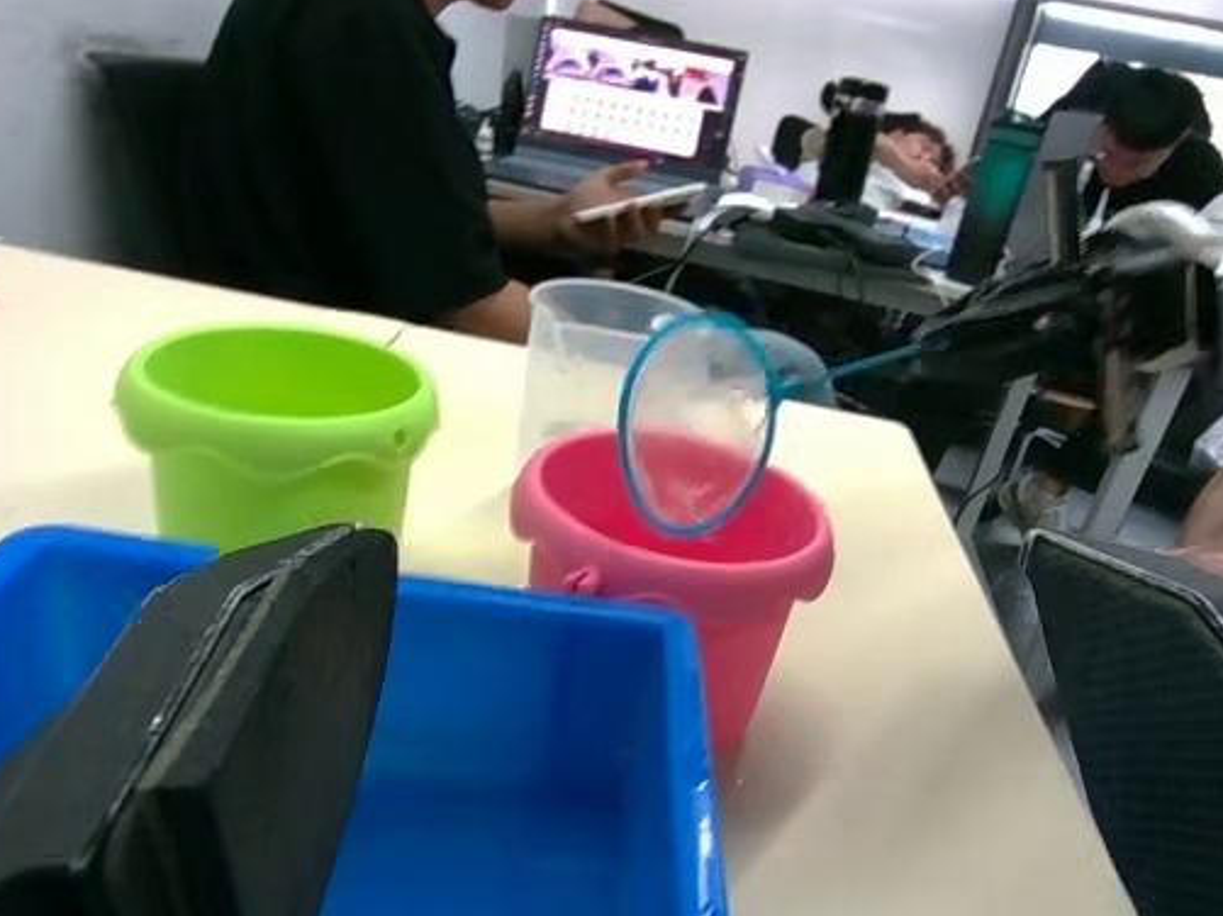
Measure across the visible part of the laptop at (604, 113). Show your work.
Actual span ≈ 31.8 cm
Edges: (524, 99), (728, 135)
Span in pixels = √((728 - 524)² + (135 - 99)²) = 207 px
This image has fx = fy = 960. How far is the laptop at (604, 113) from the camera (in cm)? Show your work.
Depth = focal length · actual span / span in pixels = 960 · 31.8 / 207 = 147.5 cm
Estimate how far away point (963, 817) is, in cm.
35.4
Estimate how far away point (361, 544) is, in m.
0.086
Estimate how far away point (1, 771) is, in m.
0.058
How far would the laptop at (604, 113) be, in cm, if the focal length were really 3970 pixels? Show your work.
Depth = focal length · actual span / span in pixels = 3970 · 31.8 / 207 = 609.9 cm
